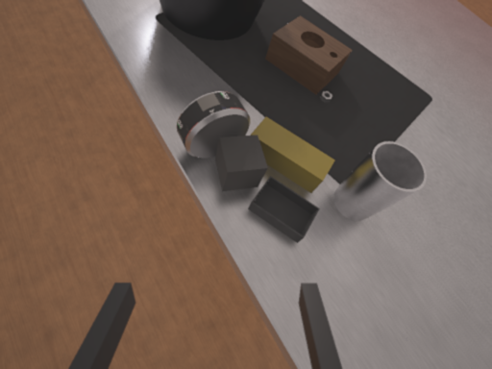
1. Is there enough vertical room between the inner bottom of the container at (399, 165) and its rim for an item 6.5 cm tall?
yes
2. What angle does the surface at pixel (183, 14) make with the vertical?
14°
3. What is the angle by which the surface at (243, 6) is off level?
76°
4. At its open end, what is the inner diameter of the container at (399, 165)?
5.7 cm
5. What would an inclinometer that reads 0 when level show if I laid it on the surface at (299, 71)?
90°
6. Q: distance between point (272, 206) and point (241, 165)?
7.1 cm
